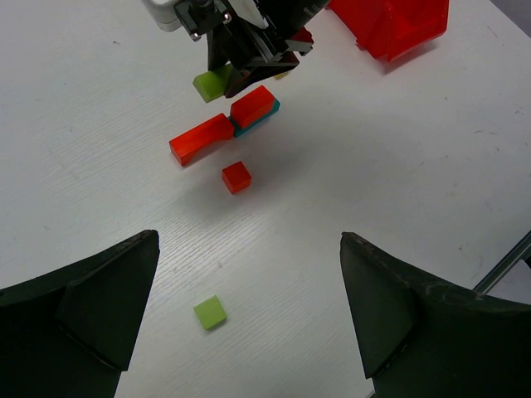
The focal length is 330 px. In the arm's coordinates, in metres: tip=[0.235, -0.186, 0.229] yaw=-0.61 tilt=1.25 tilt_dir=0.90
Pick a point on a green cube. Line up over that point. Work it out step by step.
Green cube: at (211, 313)
Where the gripper would land: (221, 288)
Offset right in the picture ~ -0.010 m
Offset up in the picture ~ -0.025 m
Picture right, in the arm's axes = (cos(yaw), sin(yaw)) = (cos(-0.61), sin(-0.61)) = (0.820, -0.573)
Picture up, in the arm's axes = (-sin(yaw), cos(yaw)) = (0.573, 0.820)
Move = offset right * picture right + offset up * picture up = -0.010 * (0.820, -0.573) + (-0.025) * (0.573, 0.820) = (-0.023, -0.015) m
Goal = tip + move = (0.235, -0.186) + (-0.023, -0.015) = (0.212, -0.201) m
Distance to move = sqrt((-0.023)**2 + (-0.015)**2) = 0.027 m
Already lined up (within 0.02 m)? 0.027 >= 0.02, so no
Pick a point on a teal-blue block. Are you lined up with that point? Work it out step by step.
Teal-blue block: at (238, 132)
Where the gripper would land: (221, 288)
Offset right in the picture ~ 0.013 m
Offset up in the picture ~ 0.187 m
Picture right, in the arm's axes = (cos(yaw), sin(yaw)) = (cos(-0.61), sin(-0.61)) = (0.820, -0.573)
Picture up, in the arm's axes = (-sin(yaw), cos(yaw)) = (0.573, 0.820)
Move = offset right * picture right + offset up * picture up = 0.013 * (0.820, -0.573) + 0.187 * (0.573, 0.820) = (0.118, 0.146) m
Goal = tip + move = (0.235, -0.186) + (0.118, 0.146) = (0.353, -0.040) m
Distance to move = sqrt(0.118**2 + 0.146**2) = 0.188 m
Lined up (within 0.02 m)? 0.188 >= 0.02, so no
